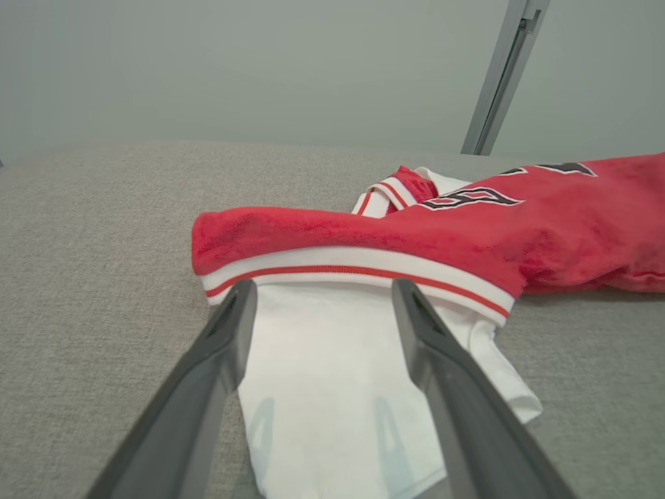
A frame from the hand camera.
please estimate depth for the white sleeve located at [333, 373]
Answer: 0.151 m.
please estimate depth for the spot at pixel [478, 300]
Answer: 0.163 m.
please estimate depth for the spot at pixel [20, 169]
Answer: 0.314 m.
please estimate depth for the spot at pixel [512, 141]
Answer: 0.685 m.
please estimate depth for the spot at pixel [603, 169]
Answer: 0.233 m.
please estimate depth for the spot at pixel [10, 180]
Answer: 0.295 m.
